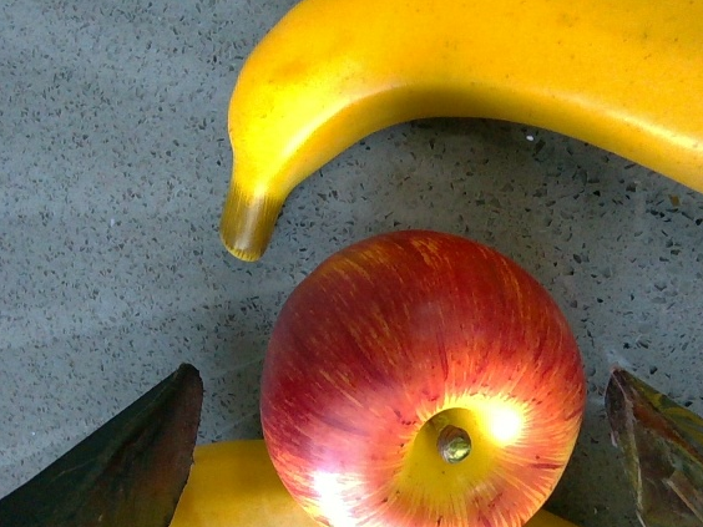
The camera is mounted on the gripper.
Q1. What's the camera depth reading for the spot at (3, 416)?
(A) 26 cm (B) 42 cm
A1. (A)

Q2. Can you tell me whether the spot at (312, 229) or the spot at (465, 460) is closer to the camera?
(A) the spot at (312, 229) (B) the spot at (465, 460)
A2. (B)

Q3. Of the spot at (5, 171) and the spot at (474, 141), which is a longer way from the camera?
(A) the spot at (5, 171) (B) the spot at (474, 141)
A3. (A)

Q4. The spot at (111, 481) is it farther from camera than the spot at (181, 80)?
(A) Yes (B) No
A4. (B)

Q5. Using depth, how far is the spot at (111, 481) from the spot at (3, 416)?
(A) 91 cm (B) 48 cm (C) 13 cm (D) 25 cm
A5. (D)

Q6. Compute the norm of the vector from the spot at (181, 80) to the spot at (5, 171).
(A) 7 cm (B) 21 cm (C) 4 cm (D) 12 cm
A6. (D)

